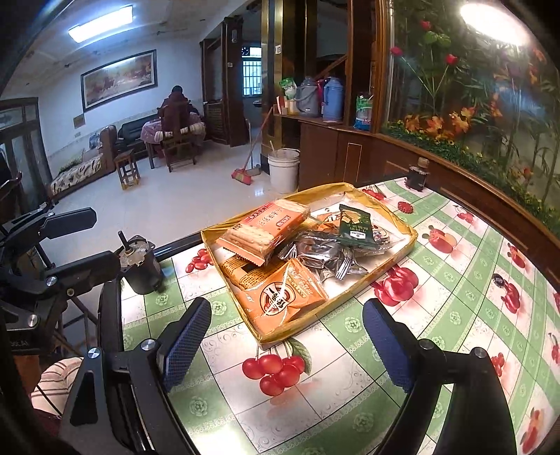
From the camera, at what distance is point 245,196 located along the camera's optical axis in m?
2.06

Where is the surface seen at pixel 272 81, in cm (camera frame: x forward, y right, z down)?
(173.0, -13.1, -161.1)

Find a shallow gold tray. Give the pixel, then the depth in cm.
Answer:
(410, 242), 29.2 cm

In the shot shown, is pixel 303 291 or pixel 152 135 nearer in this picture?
pixel 303 291

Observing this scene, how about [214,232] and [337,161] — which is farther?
[337,161]

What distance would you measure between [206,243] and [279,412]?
22.5cm

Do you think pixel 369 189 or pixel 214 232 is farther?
pixel 369 189

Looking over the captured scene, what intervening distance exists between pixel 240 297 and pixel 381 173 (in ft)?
4.68

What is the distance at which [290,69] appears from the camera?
1.60 metres

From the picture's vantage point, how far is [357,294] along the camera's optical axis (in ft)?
0.88

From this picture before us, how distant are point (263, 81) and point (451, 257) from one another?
7.865 ft

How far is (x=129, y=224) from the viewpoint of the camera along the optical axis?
5.632 feet

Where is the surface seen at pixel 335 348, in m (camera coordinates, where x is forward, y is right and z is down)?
(0.211, 0.054, 0.117)

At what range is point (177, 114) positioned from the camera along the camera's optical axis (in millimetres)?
2286

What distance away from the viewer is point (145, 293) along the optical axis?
0.837 ft

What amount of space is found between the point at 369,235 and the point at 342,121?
60.25 inches

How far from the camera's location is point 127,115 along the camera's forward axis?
297.3 cm

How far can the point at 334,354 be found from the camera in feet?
0.68
